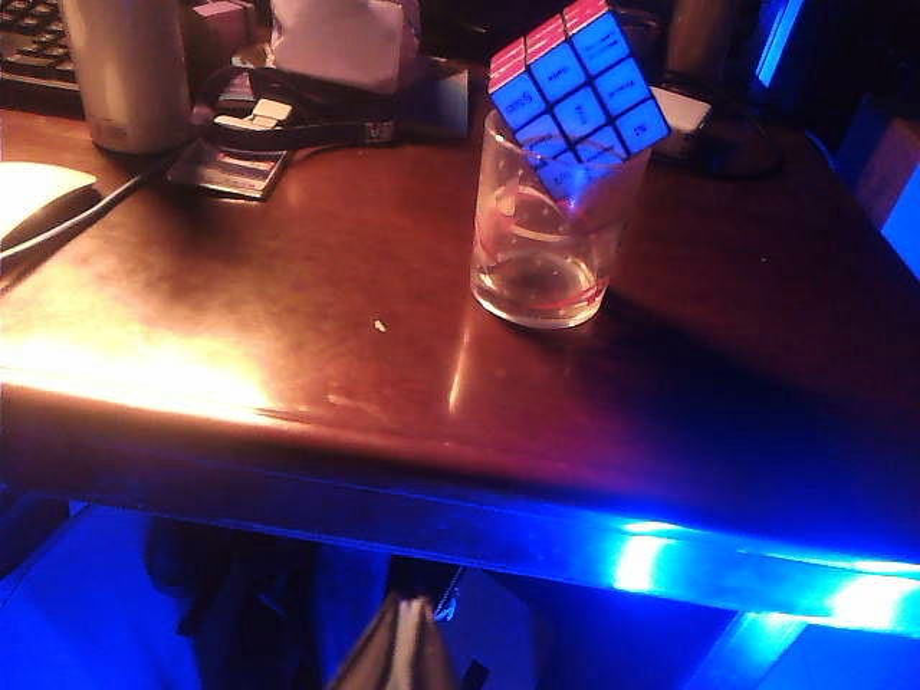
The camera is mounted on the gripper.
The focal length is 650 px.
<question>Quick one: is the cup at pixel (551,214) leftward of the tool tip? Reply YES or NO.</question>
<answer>NO.</answer>
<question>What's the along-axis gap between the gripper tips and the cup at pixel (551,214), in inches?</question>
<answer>8.9 inches.</answer>
